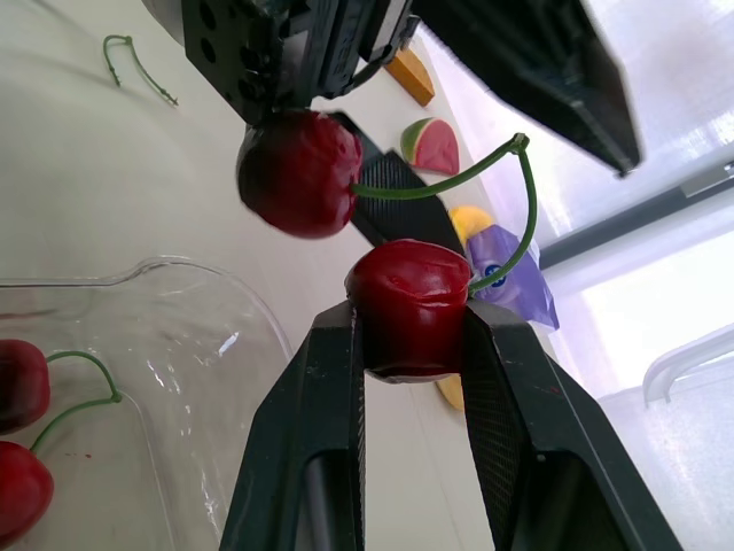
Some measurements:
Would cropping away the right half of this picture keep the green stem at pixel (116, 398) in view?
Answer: yes
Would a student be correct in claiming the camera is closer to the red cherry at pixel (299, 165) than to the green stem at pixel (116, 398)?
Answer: yes
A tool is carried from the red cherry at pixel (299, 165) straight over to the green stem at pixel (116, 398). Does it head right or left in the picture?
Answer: left
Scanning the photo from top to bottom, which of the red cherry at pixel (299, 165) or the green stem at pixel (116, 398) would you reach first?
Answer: the red cherry
